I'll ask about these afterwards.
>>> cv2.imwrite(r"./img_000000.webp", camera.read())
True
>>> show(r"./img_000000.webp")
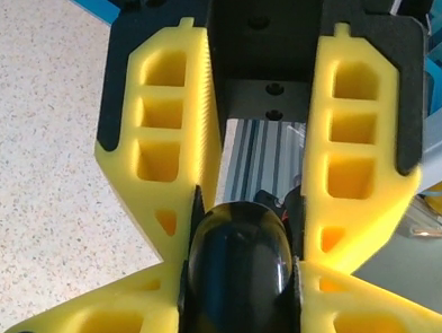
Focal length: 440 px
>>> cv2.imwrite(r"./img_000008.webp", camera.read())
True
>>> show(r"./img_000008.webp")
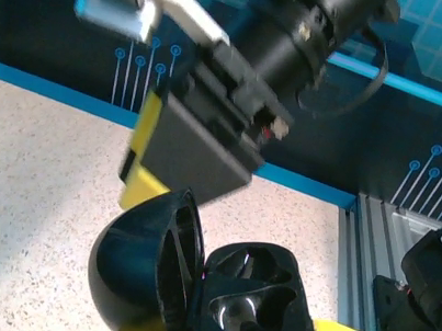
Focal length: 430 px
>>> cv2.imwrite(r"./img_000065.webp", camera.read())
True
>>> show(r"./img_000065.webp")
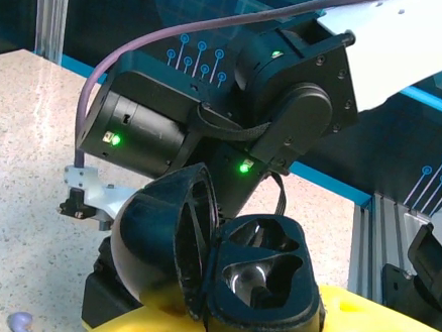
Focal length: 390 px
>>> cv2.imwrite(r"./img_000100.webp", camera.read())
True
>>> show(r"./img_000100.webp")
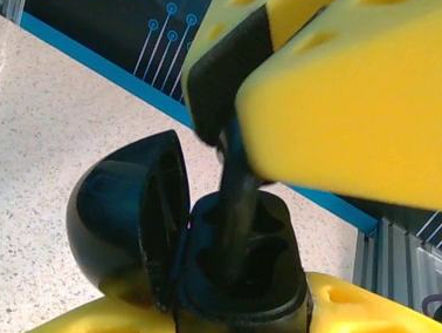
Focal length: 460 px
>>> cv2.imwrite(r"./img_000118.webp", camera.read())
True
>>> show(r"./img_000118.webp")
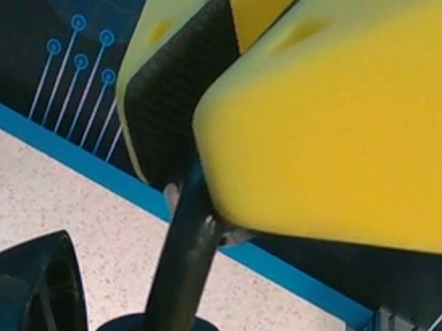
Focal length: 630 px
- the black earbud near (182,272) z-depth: 72 mm.
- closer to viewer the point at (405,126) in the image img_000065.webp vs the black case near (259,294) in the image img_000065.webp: The black case near (259,294) in the image img_000065.webp.
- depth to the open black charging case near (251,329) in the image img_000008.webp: 75 mm.
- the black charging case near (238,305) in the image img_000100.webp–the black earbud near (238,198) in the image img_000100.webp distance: 15 mm.
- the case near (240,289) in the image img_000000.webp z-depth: 74 mm.
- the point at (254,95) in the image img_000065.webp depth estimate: 236 mm.
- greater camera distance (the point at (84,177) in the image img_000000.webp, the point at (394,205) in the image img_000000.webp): The point at (84,177) in the image img_000000.webp.
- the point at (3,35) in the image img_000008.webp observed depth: 784 mm.
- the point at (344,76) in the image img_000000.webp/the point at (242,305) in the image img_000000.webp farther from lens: The point at (344,76) in the image img_000000.webp.
